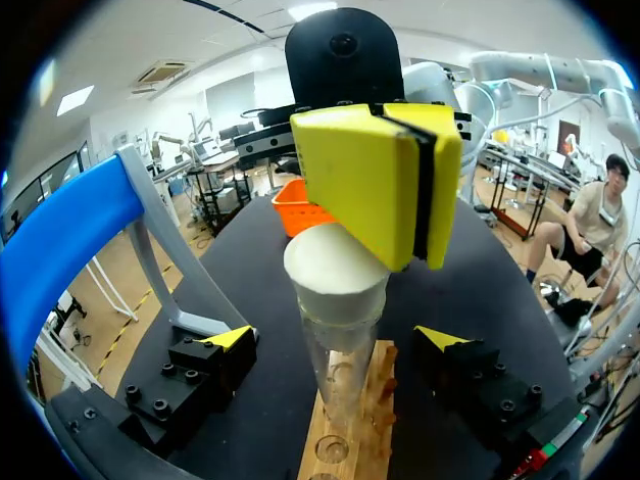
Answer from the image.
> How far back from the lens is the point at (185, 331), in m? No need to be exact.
0.27 metres
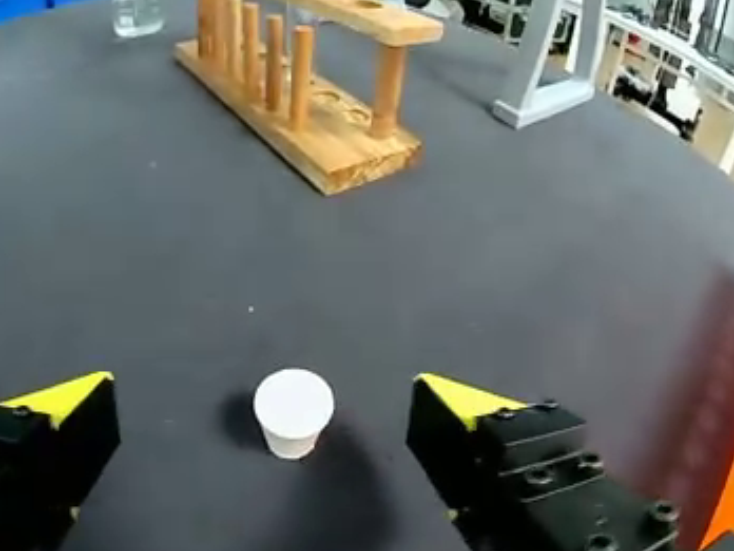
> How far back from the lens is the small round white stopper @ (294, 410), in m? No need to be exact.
0.12 metres
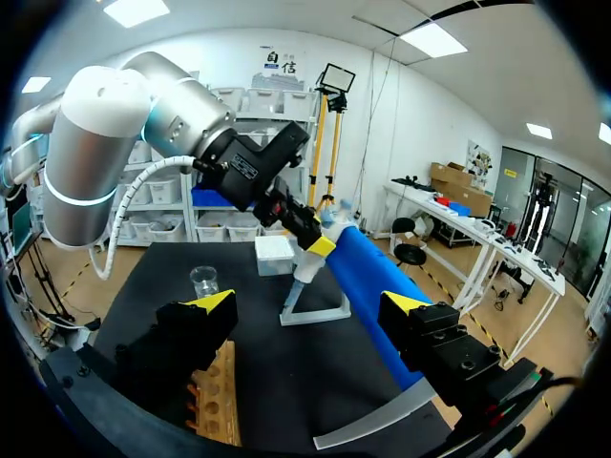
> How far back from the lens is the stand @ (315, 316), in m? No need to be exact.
0.42 metres
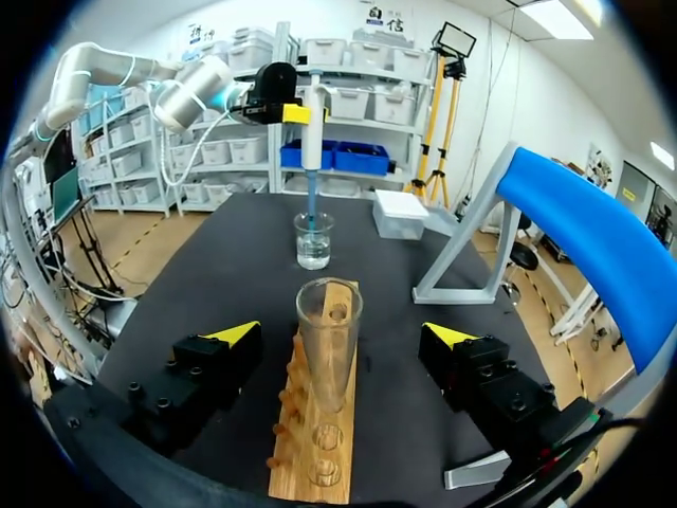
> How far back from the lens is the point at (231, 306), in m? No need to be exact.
0.30 metres
